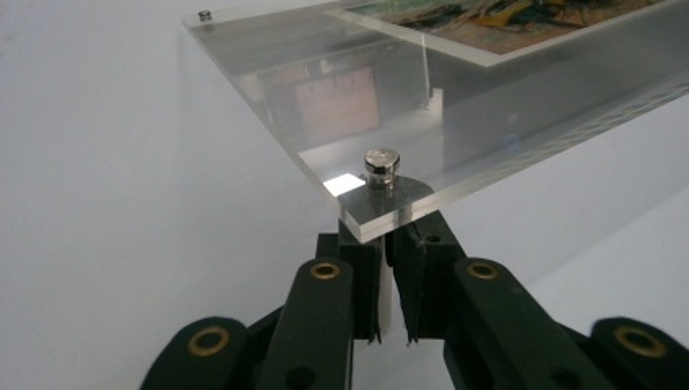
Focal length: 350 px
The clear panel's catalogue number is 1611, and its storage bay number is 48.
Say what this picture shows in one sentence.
A black gripper is positioned at the corner of a clear acrylic panel that has shiny metal fasteners and holds a colourful picture.
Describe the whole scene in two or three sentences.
A thick transparent panel with a colourful, white-bordered picture is seen against a plain pale background. Shiny metal fasteners sit at its corners, and the panel's glossy surface shows reflections. The black jaws of a gripper reach up from the bottom of the view toward the nearest corner.
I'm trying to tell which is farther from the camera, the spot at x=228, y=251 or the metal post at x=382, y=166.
the spot at x=228, y=251
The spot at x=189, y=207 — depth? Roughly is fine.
about 15 centimetres
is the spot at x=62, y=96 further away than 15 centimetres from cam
yes
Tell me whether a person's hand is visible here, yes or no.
No, none is visible.
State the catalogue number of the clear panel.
1611
